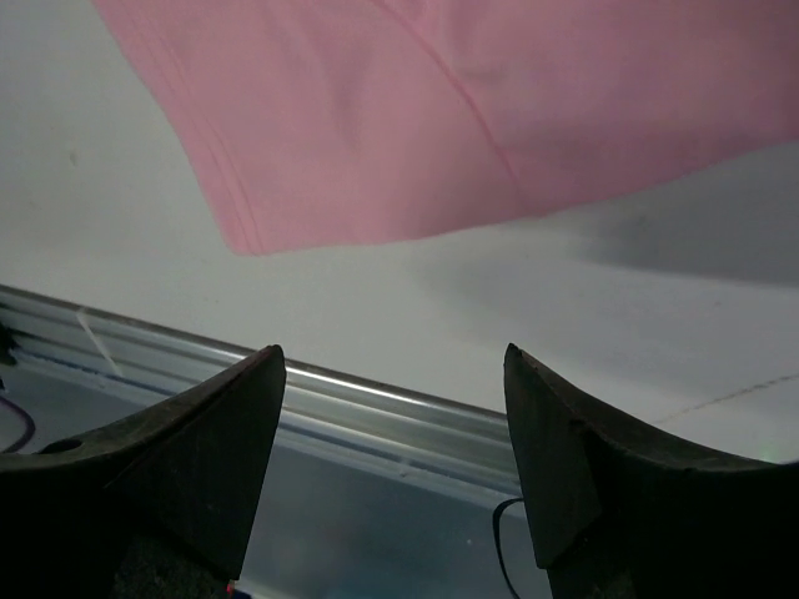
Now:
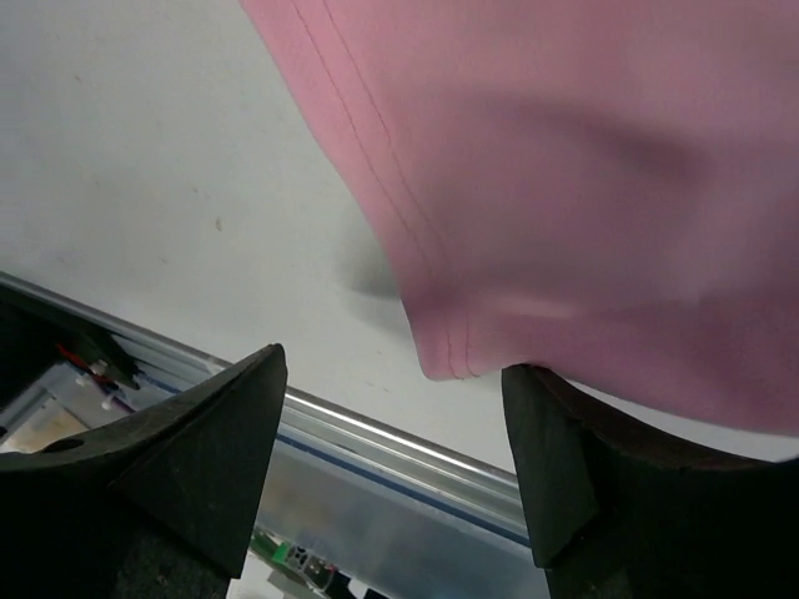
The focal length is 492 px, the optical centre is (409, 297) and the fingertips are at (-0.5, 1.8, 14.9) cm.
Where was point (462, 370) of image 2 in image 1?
[256, 245]
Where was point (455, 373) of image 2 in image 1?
[251, 249]
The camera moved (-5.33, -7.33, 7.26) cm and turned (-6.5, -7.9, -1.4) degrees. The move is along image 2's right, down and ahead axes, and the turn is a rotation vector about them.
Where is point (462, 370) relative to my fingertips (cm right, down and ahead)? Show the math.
Same point in image 1: (256, 245)
Lens distortion: small
With the camera's turn undone = (256, 245) rotated by (6.5, 7.9, 1.4) degrees = (328, 187)
Shift in y = 187 - 370 = -183 px
Pixels from centre = 187 - 297 = -110 px
Depth = (focal length * move down - pixels from centre * move ahead) / shift = (492 * (-7.33) - (-110) * 7.26) / (-183) = (-3606.36 - (-798.6)) / (-183) = -2807.76 / (-183) = 15.3 cm
Right of the camera = (x - centre x) * depth / focal length = (462 - 409) * 15.3 / 492 = 1.6 cm
Down from the camera = (y - centre y) * depth / focal length = (370 - 297) * 15.3 / 492 = 2.3 cm
Offset = (right, down, depth) - fingertips = (1.6, 2.3, 15.3) - (-0.5, 1.8, 14.9) = (2.1, 0.5, 0.4) cm
Between the fingers? maybe
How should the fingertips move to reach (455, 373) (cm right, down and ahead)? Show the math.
Same point in image 1: (251, 249)
Lens distortion: small
With the camera's turn undone = (251, 249) rotated by (6.5, 7.9, 1.4) degrees = (323, 191)
Shift in y = 191 - 373 = -182 px
Pixels from centre = 191 - 297 = -106 px
Depth = (focal length * move down - pixels from centre * move ahead) / shift = (492 * (-7.33) - (-106) * 7.26) / (-182) = (-3606.36 - (-769.56)) / (-182) = -2836.8 / (-182) = 15.6 cm
Right of the camera = (x - centre x) * depth / focal length = (455 - 409) * 15.6 / 492 = 1.5 cm
Down from the camera = (y - centre y) * depth / focal length = (373 - 297) * 15.6 / 492 = 2.4 cm
Offset = (right, down, depth) - fingertips = (1.5, 2.4, 15.6) - (-0.5, 1.8, 14.9) = (2.0, 0.6, 0.7) cm
Between the fingers? yes
